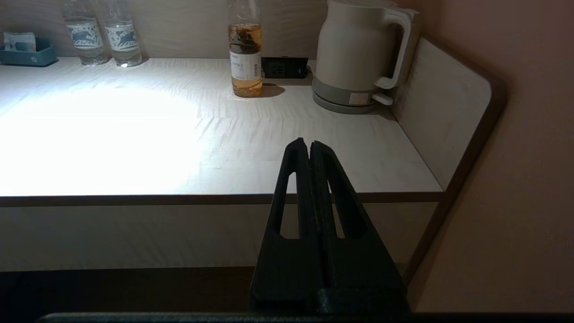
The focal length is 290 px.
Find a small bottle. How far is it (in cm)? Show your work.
Location: (126, 53)
Endpoints: (107, 35), (133, 28)
Span in pixels = sqrt((133 - 107)^2 + (35 - 28)^2) = 27 px
Actual span ≈ 6.3 cm
Depth = focal length * actual span / span in pixels = 290 * 6.3 / 27 = 67.7 cm
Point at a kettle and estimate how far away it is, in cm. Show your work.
Location: (355, 48)
Endpoints: (317, 50), (410, 63)
Span in pixels = sqrt((410 - 317)^2 + (63 - 50)^2) = 94 px
Actual span ≈ 16.8 cm
Depth = focal length * actual span / span in pixels = 290 * 16.8 / 94 = 51.8 cm
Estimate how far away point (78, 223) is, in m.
0.39
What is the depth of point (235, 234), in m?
0.43
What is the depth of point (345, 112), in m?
0.56
